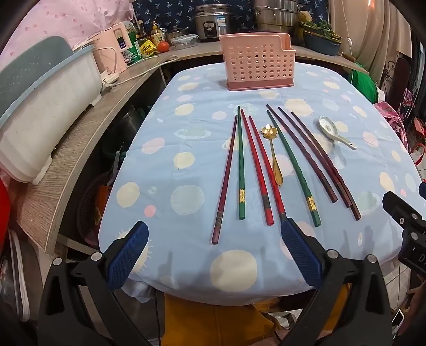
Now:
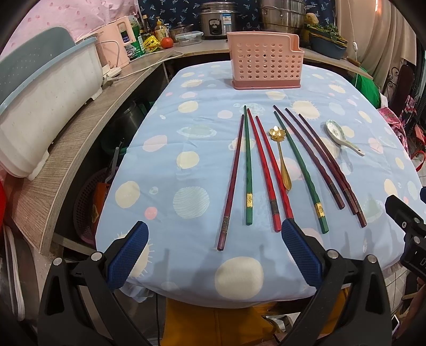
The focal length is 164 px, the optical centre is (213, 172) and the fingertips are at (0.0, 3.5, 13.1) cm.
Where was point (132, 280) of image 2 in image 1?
[133, 276]
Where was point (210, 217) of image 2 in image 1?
[206, 213]
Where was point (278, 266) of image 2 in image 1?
[271, 257]
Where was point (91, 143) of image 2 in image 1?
[92, 147]
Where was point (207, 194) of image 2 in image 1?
[202, 191]
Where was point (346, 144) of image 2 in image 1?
[339, 139]
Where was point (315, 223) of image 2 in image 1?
[307, 217]
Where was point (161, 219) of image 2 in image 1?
[159, 216]
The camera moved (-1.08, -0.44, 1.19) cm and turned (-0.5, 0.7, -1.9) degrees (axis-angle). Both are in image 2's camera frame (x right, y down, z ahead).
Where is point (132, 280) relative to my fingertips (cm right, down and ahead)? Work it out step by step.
In image 1: (133, 276)
Lens distortion: too large to triangulate
Depth by eye ≈ 15.6 cm
Right of the camera ≈ -10.3 cm
Down from the camera ≈ 13.8 cm
From the fingertips = (right, down, depth) - fingertips = (-10.3, 13.8, 15.6) - (0.0, 3.5, 13.1) = (-10.3, 10.3, 2.5) cm
If I closed now, would that point be between the fingertips? no
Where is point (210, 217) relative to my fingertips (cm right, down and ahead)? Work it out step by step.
In image 1: (206, 213)
Lens distortion: small
Without the rotation = (206, 213) rotated by (0.5, -0.7, 1.9) degrees = (203, 211)
Parallax in x = 203 - 210 = -7 px, too small to triangulate
Depth by eye ≈ 19.3 cm
Right of the camera = (x - centre x) * depth / focal length = (210 - 213) * 19.3 / 164 = -0.4 cm
Down from the camera = (y - centre y) * depth / focal length = (217 - 172) * 19.3 / 164 = 5.3 cm
From the fingertips = (right, down, depth) - fingertips = (-0.4, 5.3, 19.3) - (0.0, 3.5, 13.1) = (-0.4, 1.8, 6.2) cm
If I closed now, would that point be between the fingertips? no
